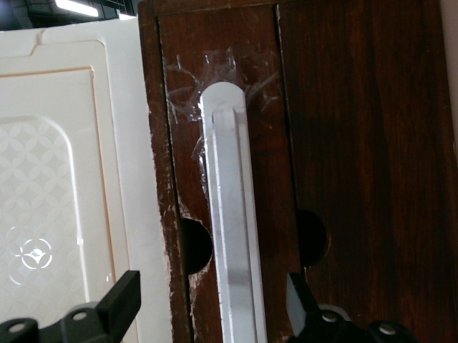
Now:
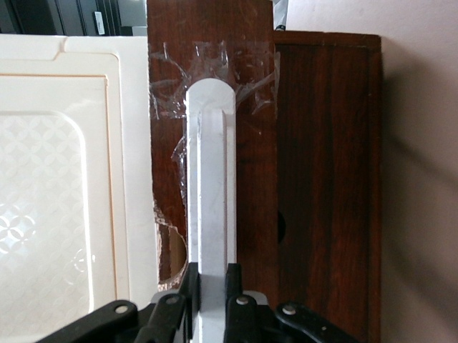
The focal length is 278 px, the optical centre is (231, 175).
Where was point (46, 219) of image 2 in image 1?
[34, 245]
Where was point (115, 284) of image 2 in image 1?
hidden
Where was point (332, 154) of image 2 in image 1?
[383, 135]
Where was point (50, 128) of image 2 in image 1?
[33, 136]
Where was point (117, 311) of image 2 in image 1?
on the gripper
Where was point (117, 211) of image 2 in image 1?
[116, 230]
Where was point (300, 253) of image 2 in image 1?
[352, 270]
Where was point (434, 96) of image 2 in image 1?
out of view
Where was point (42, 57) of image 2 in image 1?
[18, 53]
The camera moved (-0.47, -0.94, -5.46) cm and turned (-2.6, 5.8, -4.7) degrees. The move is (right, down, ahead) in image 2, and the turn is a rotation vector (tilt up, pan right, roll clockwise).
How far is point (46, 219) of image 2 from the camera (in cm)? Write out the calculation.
Match in image 1: (34, 245)
Lens distortion: small
Corrected for the turn = (34, 245) rotated by (2.6, -5.8, 4.7) degrees = (-15, 218)
Shift in x = -15 - 46 = -61 px
Pixels from centre = -15 - 231 = -246 px
Depth = (focal length * move right - pixels from centre * move ahead) / shift = (278 * (-0.47) - (-246) * (-5.46)) / (-61) = (-130.66 - 1343.16) / (-61) = -1473.82 / (-61) = 24.2 cm
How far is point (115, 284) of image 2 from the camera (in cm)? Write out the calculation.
Match in image 1: hidden, so can't triangulate
Depth ≈ 25.3 cm
